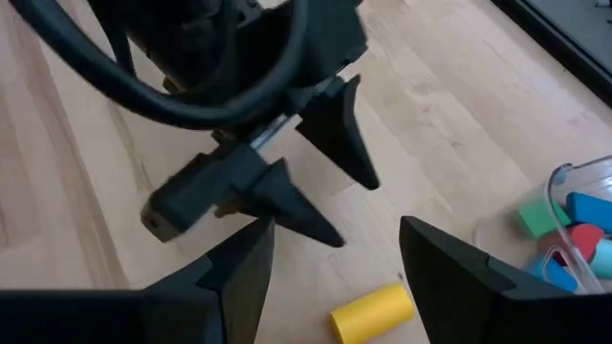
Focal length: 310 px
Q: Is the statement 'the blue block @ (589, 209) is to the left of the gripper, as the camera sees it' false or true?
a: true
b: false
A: b
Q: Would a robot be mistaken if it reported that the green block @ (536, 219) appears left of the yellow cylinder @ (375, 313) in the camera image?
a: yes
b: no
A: a
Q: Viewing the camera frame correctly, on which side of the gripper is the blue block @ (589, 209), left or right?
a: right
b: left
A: a
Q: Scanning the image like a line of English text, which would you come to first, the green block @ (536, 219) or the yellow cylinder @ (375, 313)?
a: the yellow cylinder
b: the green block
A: a
